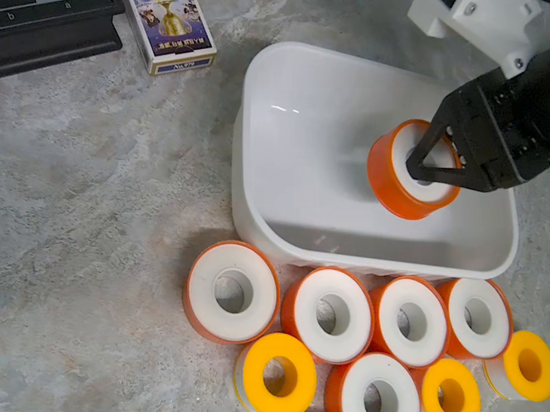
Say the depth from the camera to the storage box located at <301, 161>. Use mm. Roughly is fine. about 388 millimetres
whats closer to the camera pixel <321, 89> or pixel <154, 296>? pixel <154, 296>
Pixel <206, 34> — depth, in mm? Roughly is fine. about 370 millimetres
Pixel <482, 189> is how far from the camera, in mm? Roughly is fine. about 313 millimetres
